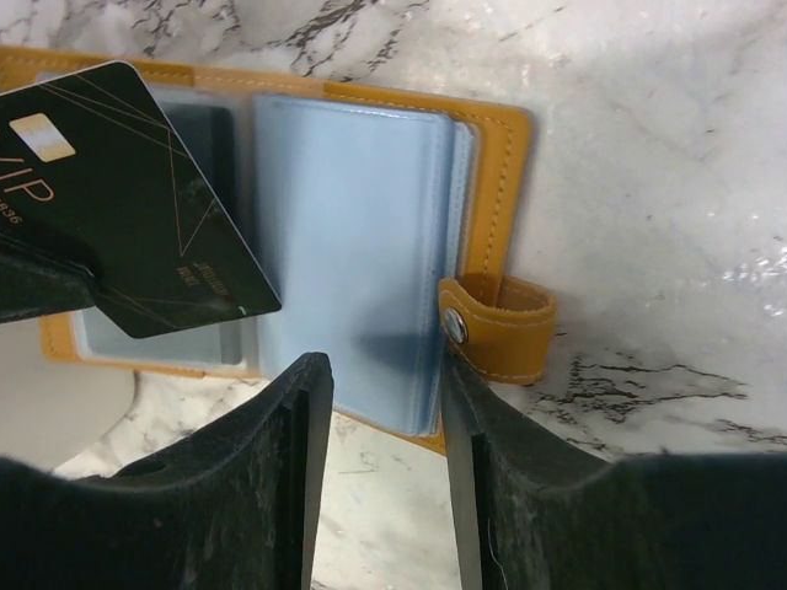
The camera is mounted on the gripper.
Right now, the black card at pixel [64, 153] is 9 centimetres from the gripper tips.
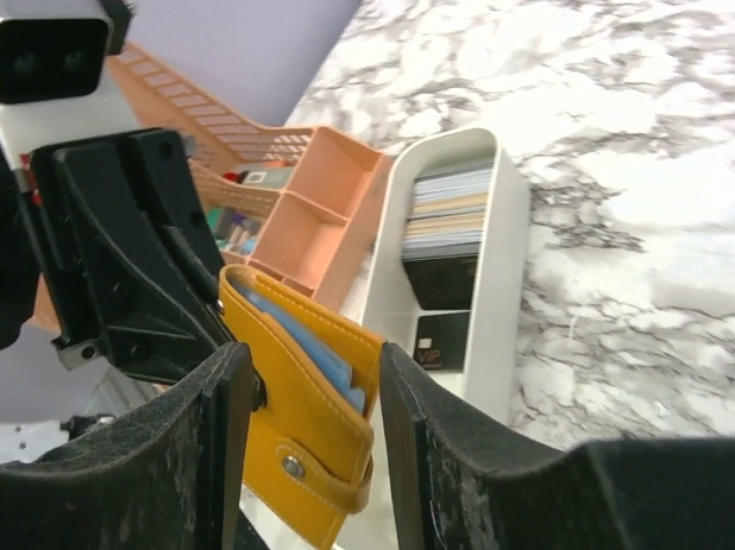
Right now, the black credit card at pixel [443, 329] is 31 centimetres from the gripper tips.
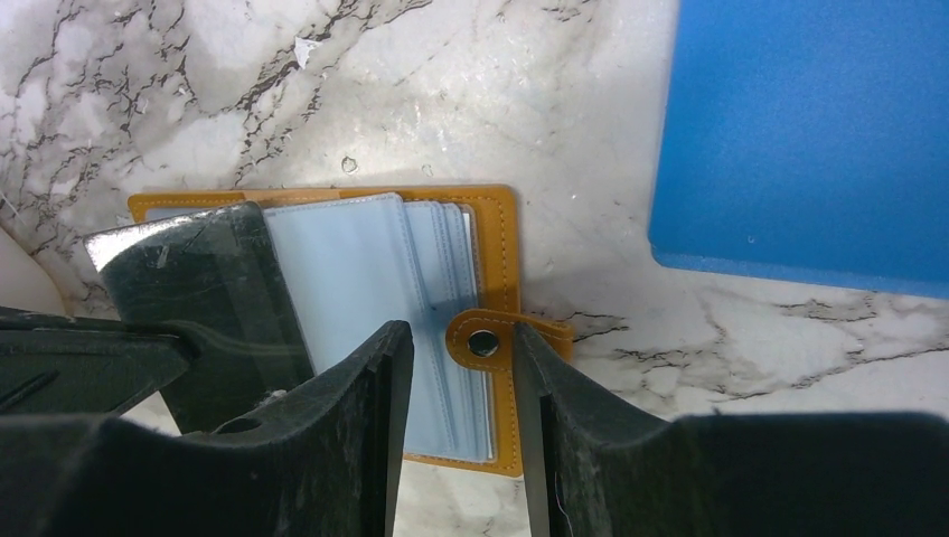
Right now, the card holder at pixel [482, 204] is 4 centimetres from the gripper tips.
